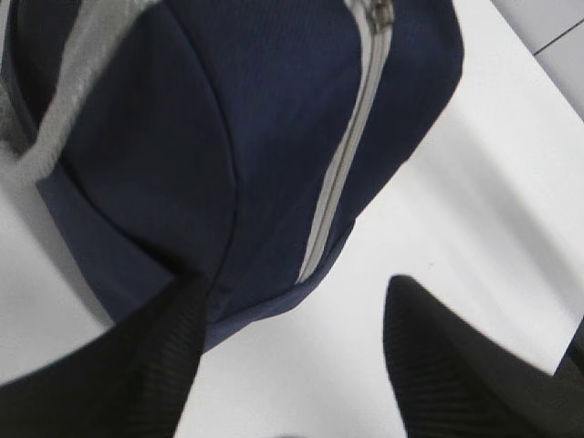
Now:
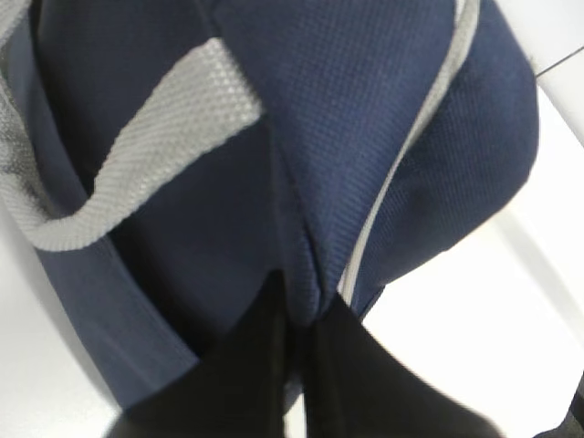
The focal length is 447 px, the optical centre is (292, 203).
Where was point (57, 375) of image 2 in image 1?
[79, 322]
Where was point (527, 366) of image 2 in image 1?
[513, 327]
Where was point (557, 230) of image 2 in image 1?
[551, 202]
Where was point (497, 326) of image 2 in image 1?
[483, 290]
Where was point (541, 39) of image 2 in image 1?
[538, 17]
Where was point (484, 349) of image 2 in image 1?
[469, 311]
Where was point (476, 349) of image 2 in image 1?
[460, 311]
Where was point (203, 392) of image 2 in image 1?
on the gripper
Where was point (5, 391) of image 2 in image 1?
[37, 333]
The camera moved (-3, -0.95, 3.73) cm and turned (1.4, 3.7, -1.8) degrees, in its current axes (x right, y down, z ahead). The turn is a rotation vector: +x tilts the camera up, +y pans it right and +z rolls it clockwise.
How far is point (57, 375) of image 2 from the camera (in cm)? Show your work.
In image 1: (79, 322)
Lens distortion: small
Without the rotation = (79, 322) rotated by (-1.4, -3.7, 1.8) degrees = (37, 331)
Parallax in y = 331 − 375 = -44 px
Pixels from centre = 331 − 203 = 128 px
Depth = (focal length × move down − pixels from centre × move ahead) ÷ parallax = (447 × (-0.95) − 128 × 3.73) ÷ (-44) = (-424.65 − 477.44) ÷ (-44) = -902.09 ÷ (-44) = 20.5 cm
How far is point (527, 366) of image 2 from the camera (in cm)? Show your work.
In image 1: (513, 327)
Lens distortion: small
Without the rotation = (513, 327) rotated by (-1.4, -3.7, 1.8) degrees = (476, 341)
Parallax in x = 476 − 527 = -51 px
Pixels from centre = 476 − 292 = 184 px
Depth = (focal length × move right − pixels from centre × move ahead) ÷ parallax = (447 × (-3) − 184 × 3.73) ÷ (-51) = (-1341 − 686.32) ÷ (-51) = -2027.32 ÷ (-51) = 39.8 cm
